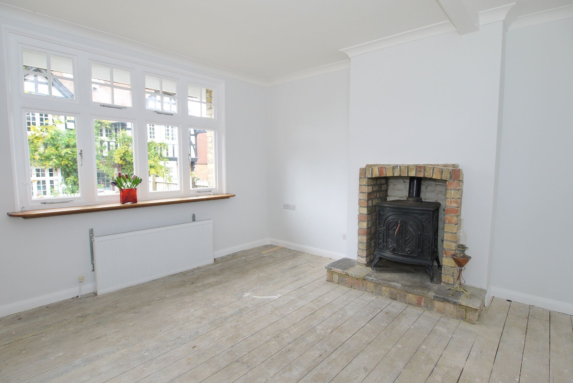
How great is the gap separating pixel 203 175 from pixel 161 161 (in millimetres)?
656

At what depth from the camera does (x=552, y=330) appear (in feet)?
7.97

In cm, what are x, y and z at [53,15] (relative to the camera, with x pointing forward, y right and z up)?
(277, -219, 165)

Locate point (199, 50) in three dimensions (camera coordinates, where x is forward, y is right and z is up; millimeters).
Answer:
(3570, -1049, 1705)

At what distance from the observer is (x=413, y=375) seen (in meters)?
1.90

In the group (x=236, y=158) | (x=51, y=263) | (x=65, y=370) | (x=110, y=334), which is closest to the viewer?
(x=65, y=370)

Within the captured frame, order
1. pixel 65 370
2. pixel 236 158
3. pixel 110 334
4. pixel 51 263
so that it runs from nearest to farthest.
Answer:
1. pixel 65 370
2. pixel 110 334
3. pixel 51 263
4. pixel 236 158

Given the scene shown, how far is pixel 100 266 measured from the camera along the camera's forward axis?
10.1ft

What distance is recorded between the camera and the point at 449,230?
2.80m

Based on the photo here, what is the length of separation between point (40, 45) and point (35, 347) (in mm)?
2708

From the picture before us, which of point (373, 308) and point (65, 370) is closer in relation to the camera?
point (65, 370)

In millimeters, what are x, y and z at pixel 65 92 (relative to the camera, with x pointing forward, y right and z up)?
(3027, -2269, 1015)

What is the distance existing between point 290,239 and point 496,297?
2793mm

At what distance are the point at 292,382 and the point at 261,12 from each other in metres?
2.94

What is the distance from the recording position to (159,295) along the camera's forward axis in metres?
3.10

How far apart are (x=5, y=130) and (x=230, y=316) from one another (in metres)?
2.65

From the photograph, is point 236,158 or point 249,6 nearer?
point 249,6

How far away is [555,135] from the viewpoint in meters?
2.68

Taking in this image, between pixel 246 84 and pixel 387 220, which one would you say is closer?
pixel 387 220

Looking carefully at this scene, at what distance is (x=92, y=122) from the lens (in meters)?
3.19

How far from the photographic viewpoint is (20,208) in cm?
278

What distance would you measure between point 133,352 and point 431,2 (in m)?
3.65

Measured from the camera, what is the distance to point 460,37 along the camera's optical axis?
112 inches
